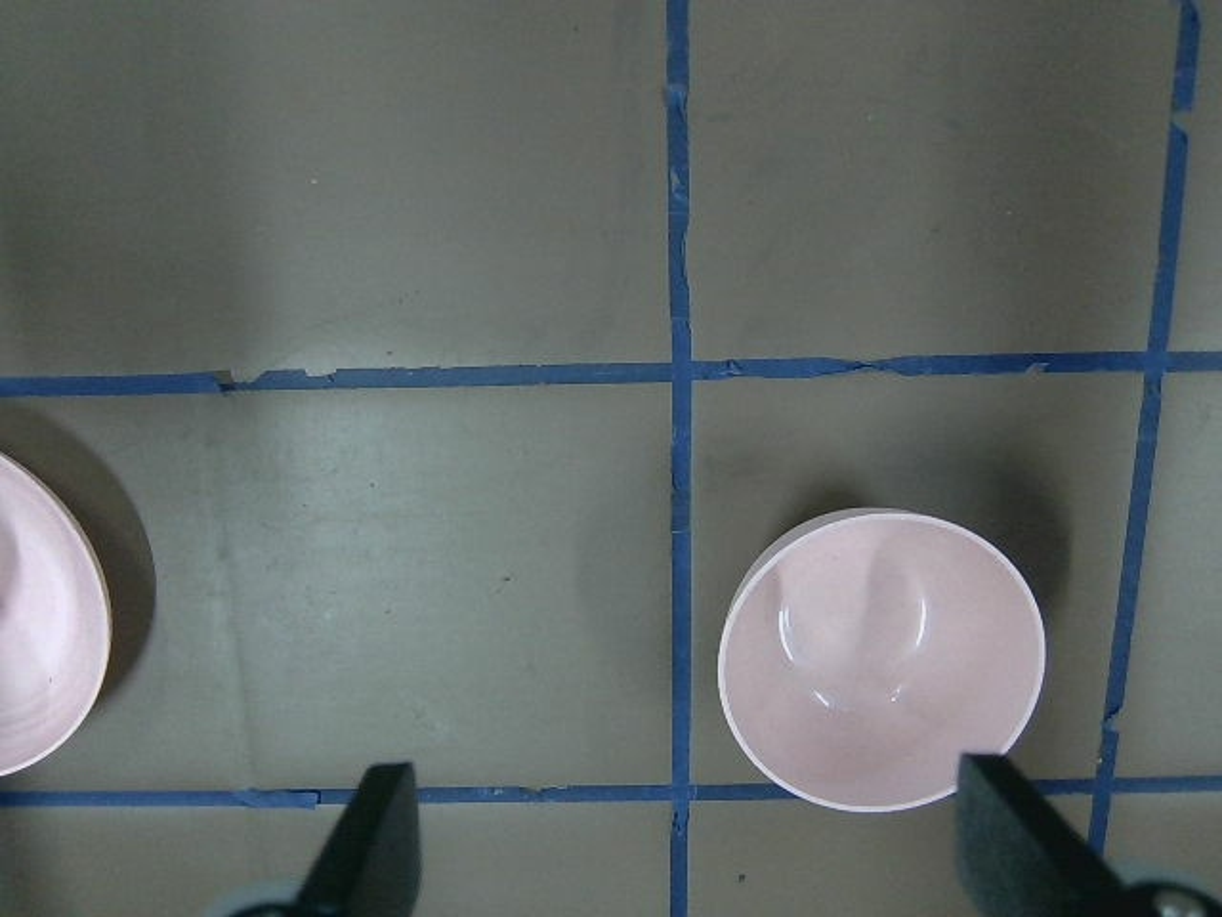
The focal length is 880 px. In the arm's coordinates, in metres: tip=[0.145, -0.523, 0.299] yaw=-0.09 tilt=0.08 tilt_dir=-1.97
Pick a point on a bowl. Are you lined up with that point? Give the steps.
Bowl: at (881, 658)
Where the gripper would land: (653, 474)
Gap right in the image ≈ 0.121 m
Gap up in the image ≈ -0.103 m
Image right, in the arm's axes = (cos(yaw), sin(yaw)) = (cos(-0.09), sin(-0.09)) = (0.996, -0.090)
Image up, in the arm's axes = (-sin(yaw), cos(yaw)) = (0.090, 0.996)
Move = gap right · image right + gap up · image up = 0.121 · (0.996, -0.090) + (-0.103) · (0.090, 0.996) = (0.111, -0.113) m
Target = tip + move = (0.145, -0.523) + (0.111, -0.113) = (0.256, -0.636) m
Length of the move = √(0.111² + (-0.113)²) = 0.158 m
Lined up (within 0.02 m)? 0.158 ≥ 0.02, so no
